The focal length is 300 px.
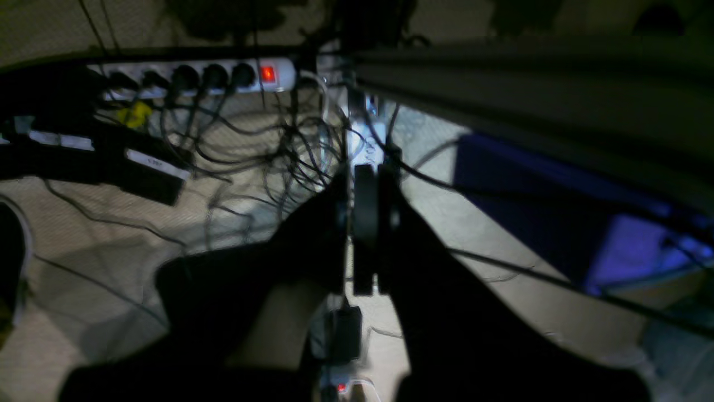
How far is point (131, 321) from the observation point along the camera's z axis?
1.059 feet

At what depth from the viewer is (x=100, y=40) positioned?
23.1 cm

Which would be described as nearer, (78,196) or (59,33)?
(59,33)

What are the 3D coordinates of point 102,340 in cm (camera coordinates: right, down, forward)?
(-28.4, 14.9, 32.6)

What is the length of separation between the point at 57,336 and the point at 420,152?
1.416 ft

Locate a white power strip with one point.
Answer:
(285, 75)

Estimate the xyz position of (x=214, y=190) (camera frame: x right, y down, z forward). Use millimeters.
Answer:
(-143, -13, 291)

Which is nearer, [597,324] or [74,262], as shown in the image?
[74,262]

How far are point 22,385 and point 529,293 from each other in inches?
26.02

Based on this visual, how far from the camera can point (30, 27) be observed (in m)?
0.218

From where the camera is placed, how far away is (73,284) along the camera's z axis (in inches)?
11.68

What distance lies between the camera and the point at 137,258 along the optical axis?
299mm

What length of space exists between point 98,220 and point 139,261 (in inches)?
2.06

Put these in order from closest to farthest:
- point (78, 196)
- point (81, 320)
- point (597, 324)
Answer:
point (78, 196), point (81, 320), point (597, 324)

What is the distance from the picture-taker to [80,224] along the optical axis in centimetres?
27.6

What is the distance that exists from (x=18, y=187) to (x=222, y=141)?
0.174 metres

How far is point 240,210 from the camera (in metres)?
0.304

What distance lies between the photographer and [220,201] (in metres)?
0.296
